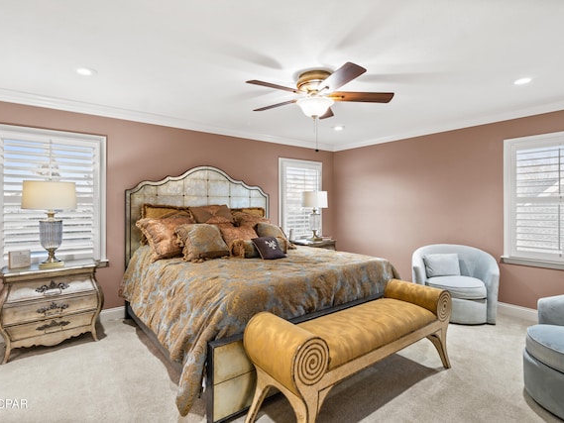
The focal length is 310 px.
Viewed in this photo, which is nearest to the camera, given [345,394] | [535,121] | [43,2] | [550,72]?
[43,2]

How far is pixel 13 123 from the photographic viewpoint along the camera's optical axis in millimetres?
3064

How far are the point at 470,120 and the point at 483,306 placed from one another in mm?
2410

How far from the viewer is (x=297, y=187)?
5.52 metres

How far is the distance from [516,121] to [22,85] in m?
5.50

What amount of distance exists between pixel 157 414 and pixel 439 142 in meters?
4.68

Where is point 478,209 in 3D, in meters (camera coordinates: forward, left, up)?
(4.20, -2.64, 0.03)

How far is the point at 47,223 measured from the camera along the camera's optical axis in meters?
2.88

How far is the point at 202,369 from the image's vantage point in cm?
186

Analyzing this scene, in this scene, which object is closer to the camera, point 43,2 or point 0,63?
point 43,2

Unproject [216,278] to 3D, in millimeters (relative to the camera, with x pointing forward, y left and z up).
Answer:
(2303, 499, -511)

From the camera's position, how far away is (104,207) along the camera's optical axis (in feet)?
11.7

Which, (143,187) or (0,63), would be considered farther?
(143,187)

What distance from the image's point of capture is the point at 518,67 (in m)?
2.65

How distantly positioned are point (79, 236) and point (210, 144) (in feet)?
6.75

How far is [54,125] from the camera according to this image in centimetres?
327

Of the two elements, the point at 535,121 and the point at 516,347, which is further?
the point at 535,121

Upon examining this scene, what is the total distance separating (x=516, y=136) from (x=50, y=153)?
5.45 m

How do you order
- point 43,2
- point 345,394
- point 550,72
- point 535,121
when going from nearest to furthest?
point 43,2 → point 345,394 → point 550,72 → point 535,121

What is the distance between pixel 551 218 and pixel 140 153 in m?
5.00

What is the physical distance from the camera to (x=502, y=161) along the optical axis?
3980mm

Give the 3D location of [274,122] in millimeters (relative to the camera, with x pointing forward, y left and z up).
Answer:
(4292, 118, 1251)

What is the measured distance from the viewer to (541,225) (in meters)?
3.72
